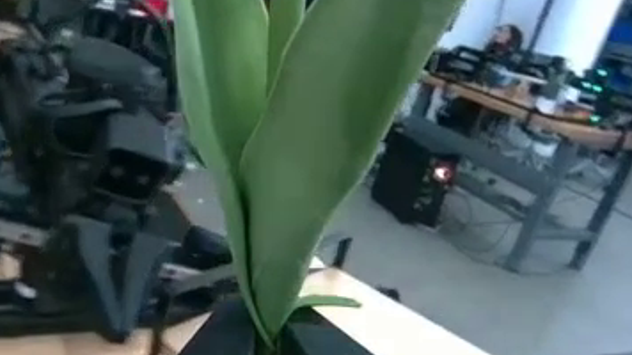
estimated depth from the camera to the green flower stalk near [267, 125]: 0.10 metres
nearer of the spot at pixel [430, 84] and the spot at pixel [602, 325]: the spot at pixel [602, 325]
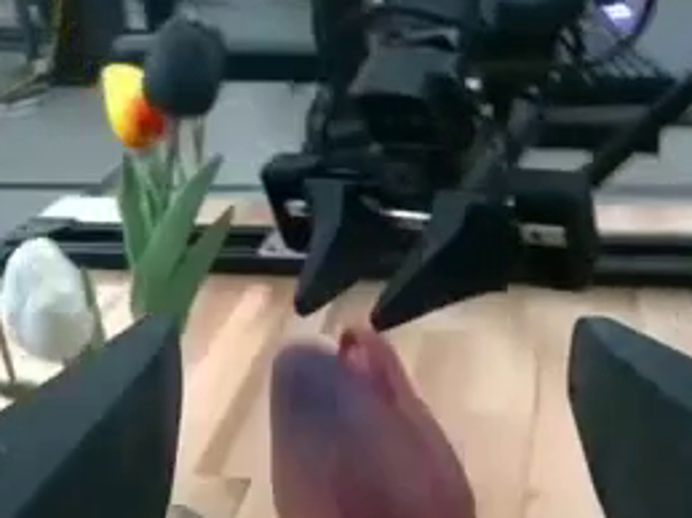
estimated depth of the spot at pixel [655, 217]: 0.89 metres
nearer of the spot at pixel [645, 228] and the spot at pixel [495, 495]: the spot at pixel [495, 495]
